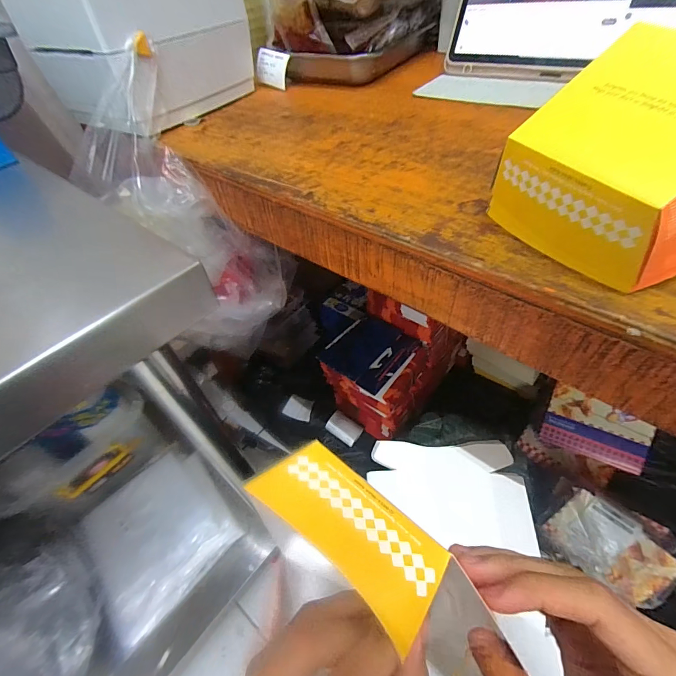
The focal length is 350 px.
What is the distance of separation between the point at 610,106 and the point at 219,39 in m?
0.49

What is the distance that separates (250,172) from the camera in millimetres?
347

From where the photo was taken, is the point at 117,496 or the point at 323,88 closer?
the point at 323,88

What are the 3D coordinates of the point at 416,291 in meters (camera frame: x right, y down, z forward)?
(0.062, -0.036, 0.278)

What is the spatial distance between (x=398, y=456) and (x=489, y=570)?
0.28m

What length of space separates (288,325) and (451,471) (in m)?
0.68

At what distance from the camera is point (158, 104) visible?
415 millimetres

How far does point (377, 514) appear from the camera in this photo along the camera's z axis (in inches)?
6.85

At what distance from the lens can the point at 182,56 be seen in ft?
1.39

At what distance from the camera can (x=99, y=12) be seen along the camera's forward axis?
35.0 centimetres

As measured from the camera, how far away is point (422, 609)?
15.1cm

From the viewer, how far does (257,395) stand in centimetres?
104.4

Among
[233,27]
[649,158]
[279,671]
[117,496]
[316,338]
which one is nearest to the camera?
[279,671]

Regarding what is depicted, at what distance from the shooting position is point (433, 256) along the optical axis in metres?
0.24

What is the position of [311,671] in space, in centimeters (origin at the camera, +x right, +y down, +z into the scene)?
(-1.0, 13.2, 13.9)

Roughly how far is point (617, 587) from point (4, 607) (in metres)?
1.01

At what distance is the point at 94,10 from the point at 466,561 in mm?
555

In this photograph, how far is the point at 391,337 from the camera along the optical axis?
80.3cm

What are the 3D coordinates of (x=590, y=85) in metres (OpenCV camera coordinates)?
(0.138, -0.138, 0.192)

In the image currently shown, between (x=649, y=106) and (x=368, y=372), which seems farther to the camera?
(x=368, y=372)

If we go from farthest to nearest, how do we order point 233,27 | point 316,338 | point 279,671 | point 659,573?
point 316,338 > point 659,573 > point 233,27 > point 279,671

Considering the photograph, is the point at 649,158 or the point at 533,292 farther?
the point at 533,292

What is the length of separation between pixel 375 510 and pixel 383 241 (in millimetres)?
183
